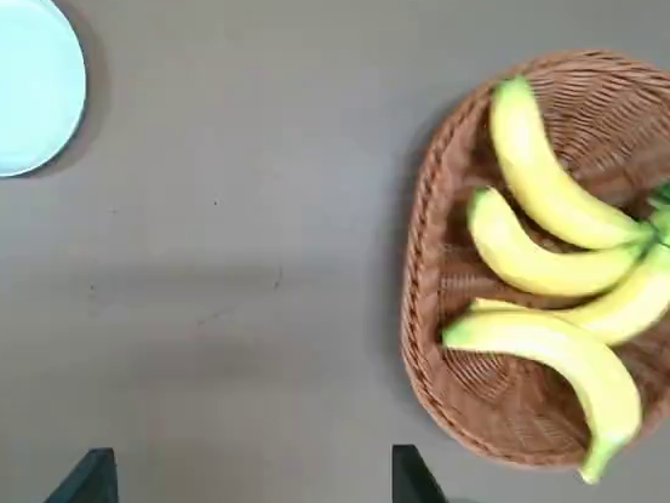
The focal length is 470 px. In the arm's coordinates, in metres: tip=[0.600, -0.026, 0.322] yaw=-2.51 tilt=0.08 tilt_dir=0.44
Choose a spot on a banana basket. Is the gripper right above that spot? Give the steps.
Banana basket: pixel (538, 270)
Where the gripper would land: (302, 307)
Error right in the image ≈ 0.203 m
Error up in the image ≈ 0.040 m
Image right, in the arm's axes = (cos(yaw), sin(yaw)) = (cos(-2.51), sin(-2.51)) = (-0.807, -0.590)
Image up, in the arm's axes = (-sin(yaw), cos(yaw)) = (0.590, -0.807)
Move = error right * image right + error up * image up = 0.203 * (-0.807, -0.590) + 0.040 * (0.590, -0.807) = (-0.140, -0.152) m
Goal = tip + move = (0.600, -0.026) + (-0.140, -0.152) = (0.460, -0.178) m
Distance to move = sqrt((-0.140)^2 + (-0.152)^2) = 0.207 m
Lined up (within 0.02 m)? 0.207 >= 0.02, so no
